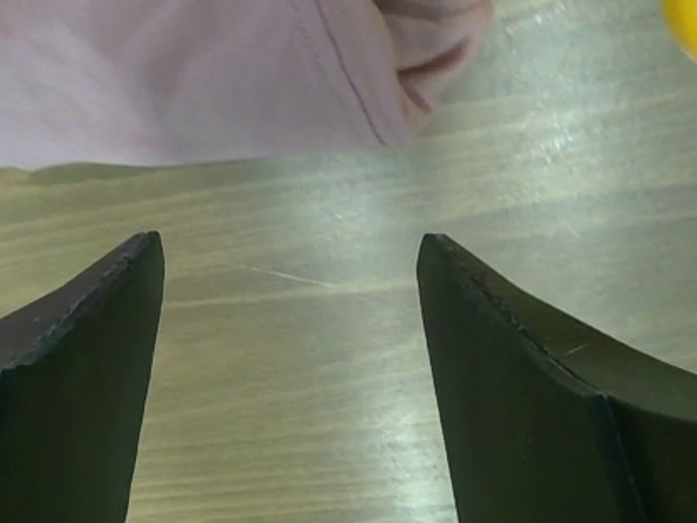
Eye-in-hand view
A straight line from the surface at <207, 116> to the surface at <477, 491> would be 0.119 m long.
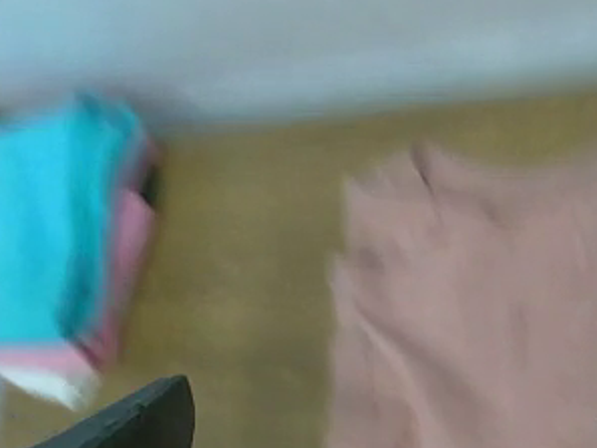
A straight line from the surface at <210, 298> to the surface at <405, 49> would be 0.261 m long.
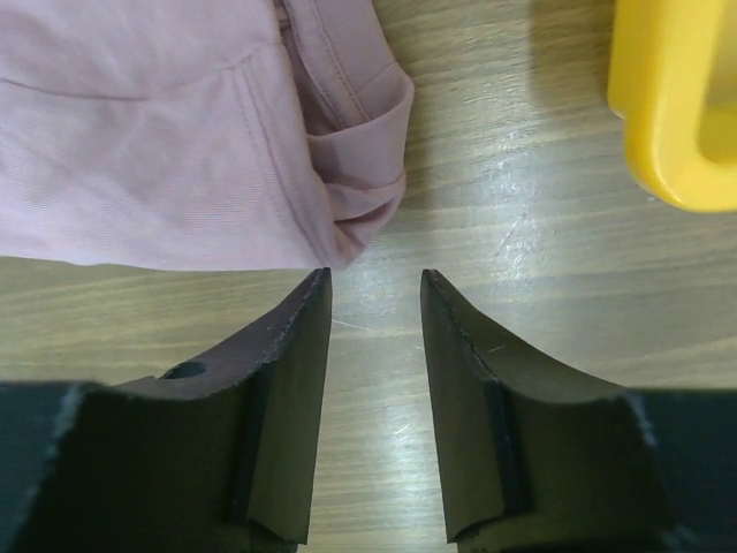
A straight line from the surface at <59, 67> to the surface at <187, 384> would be 0.157 m long.
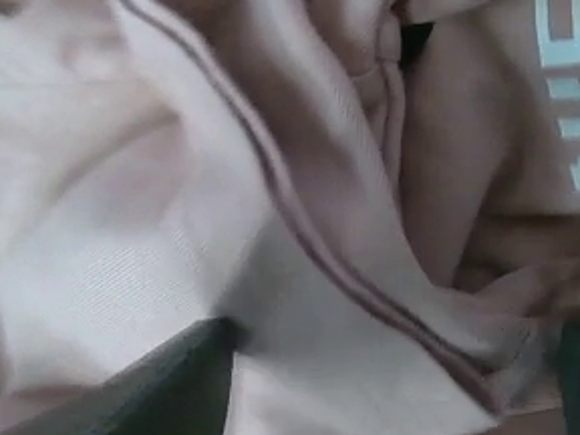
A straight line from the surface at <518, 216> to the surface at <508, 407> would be 0.040 m long.
